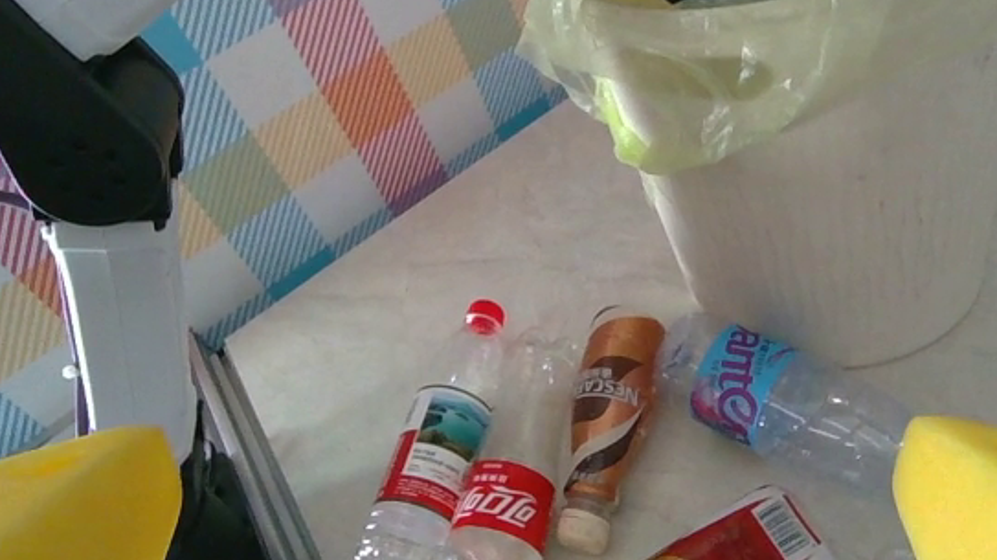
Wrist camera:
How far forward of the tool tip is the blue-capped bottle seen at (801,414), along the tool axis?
~25.9 cm.
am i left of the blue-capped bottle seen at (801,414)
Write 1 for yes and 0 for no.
1
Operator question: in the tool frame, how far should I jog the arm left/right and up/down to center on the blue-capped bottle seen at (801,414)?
Right: 16.5 cm / down: 23.9 cm.
